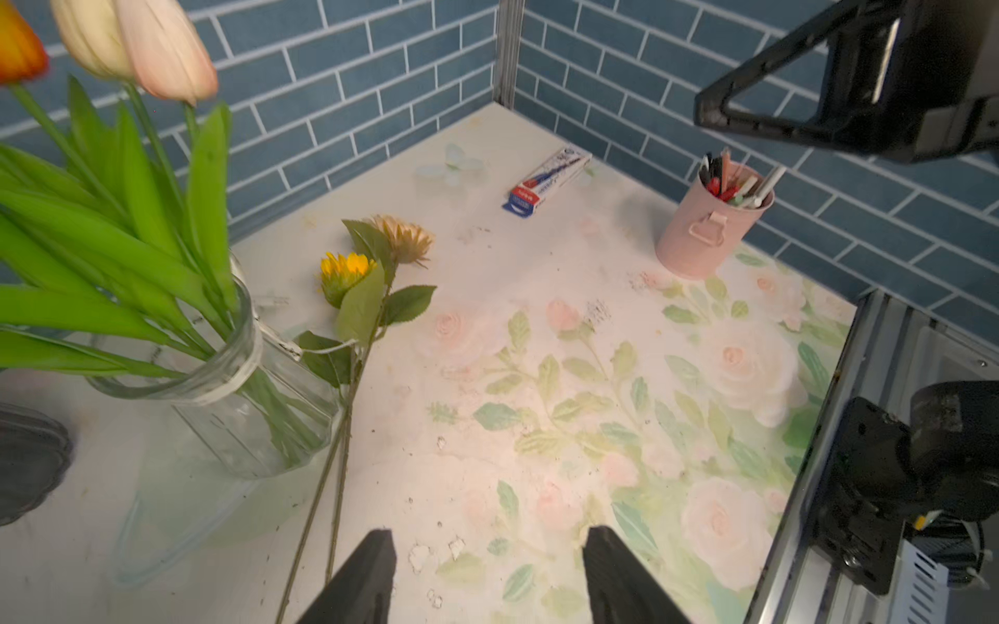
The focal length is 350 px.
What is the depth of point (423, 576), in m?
0.312
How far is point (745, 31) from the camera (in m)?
0.465
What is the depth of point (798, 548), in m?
0.345
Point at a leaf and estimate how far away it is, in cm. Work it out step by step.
Position in the image: (497, 417)
Endpoints: (473, 416), (519, 416)
Size in pixels = 519 − 473 = 46 px
Physical size ≈ 5.1 cm
Distance = focal length × physical size ÷ size in pixels = 350 × 5.1 ÷ 46 = 38.8 cm
